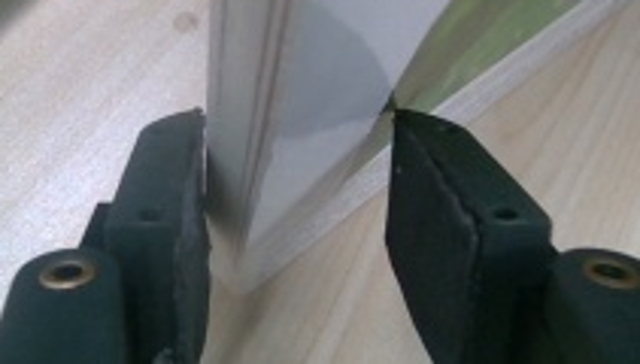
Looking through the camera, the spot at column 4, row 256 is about 12.8 cm away.
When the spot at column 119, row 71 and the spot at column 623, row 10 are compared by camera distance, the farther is the spot at column 623, row 10.
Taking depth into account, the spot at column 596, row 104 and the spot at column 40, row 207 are 13.7 cm apart.
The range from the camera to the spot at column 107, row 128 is 14.3 cm.
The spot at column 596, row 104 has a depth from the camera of 17.6 cm.
